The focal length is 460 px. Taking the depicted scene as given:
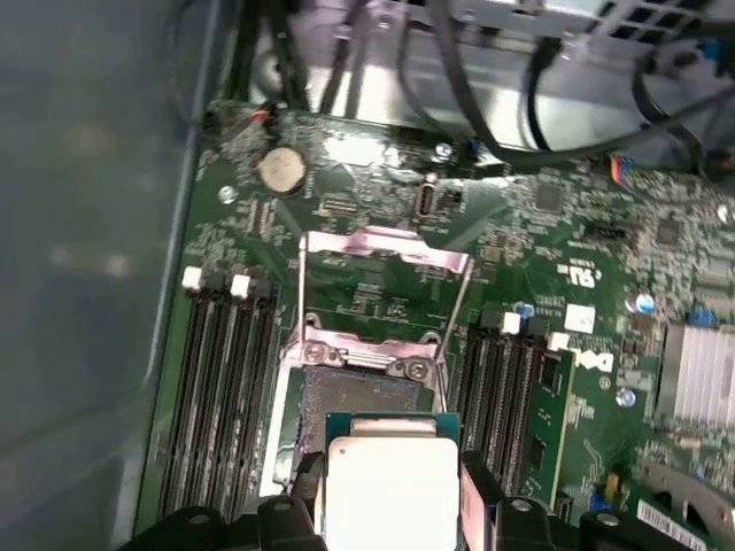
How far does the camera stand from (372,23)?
0.745ft

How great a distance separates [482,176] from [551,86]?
0.064 metres

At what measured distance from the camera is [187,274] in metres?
0.190

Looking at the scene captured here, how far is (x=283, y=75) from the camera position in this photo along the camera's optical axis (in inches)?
8.72

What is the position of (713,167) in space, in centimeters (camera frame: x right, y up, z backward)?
(16.4, 5.4, -21.2)

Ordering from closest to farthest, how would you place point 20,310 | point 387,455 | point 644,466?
point 20,310
point 387,455
point 644,466

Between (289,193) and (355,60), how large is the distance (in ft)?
0.263

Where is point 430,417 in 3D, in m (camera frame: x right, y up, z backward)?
(0.022, -0.047, -0.158)

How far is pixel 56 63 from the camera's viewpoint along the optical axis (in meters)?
0.117

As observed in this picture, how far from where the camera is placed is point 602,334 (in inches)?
8.29

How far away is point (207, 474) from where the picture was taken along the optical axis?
0.204 metres

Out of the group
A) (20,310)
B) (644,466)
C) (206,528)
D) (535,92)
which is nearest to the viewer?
(206,528)

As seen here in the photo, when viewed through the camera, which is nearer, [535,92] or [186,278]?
[186,278]

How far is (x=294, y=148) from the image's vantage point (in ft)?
0.691

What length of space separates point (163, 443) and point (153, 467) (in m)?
0.012

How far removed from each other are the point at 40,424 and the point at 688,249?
0.267m

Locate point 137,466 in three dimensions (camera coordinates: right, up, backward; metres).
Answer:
(-0.102, -0.083, -0.201)

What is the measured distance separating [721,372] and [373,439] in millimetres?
163

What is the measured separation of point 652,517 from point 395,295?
133 millimetres

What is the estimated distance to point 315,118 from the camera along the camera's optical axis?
8.35 inches

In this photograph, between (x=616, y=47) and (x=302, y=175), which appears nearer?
(x=302, y=175)

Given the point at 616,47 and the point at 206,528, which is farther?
the point at 616,47

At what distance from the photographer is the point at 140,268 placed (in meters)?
0.177
